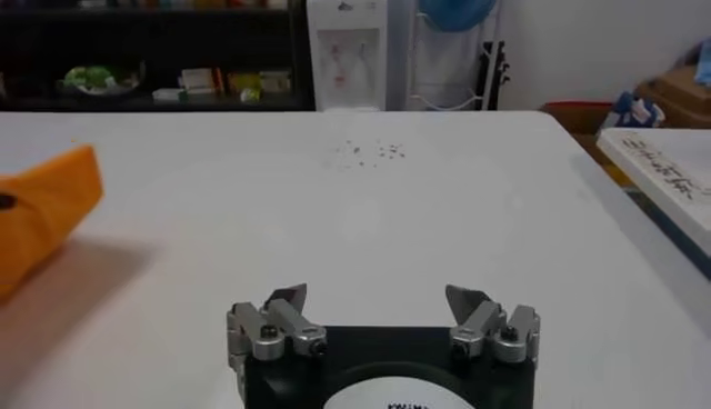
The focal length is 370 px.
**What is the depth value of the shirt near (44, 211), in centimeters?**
30.1 cm

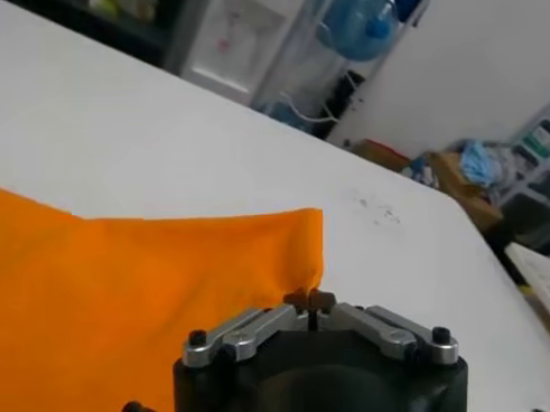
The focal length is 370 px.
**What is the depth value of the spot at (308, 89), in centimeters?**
190.4 cm

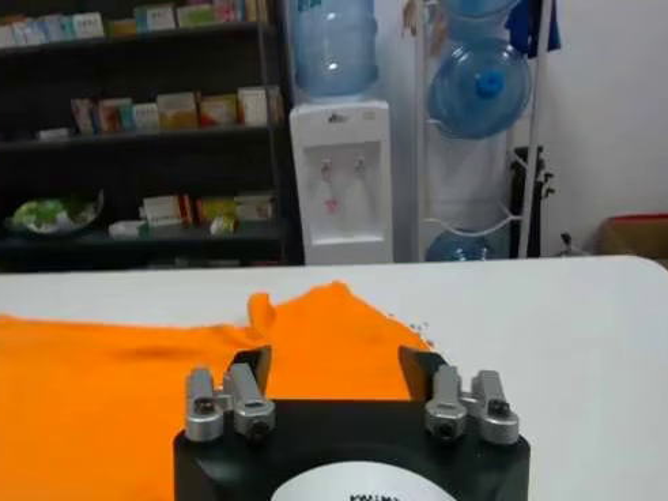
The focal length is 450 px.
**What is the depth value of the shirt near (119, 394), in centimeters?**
38.2 cm

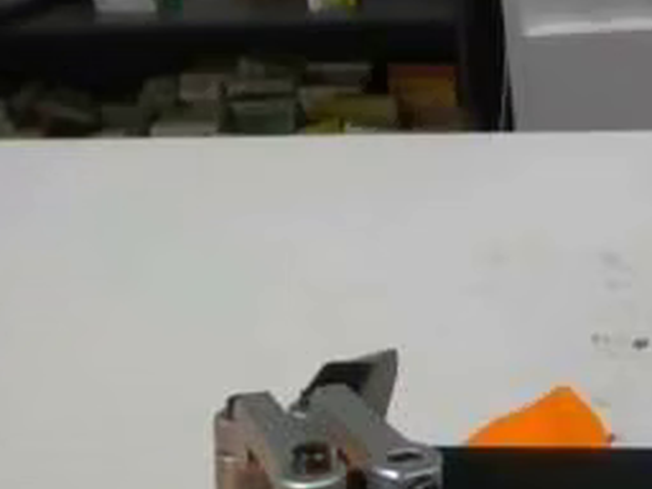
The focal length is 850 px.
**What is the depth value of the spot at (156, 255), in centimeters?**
42.0 cm

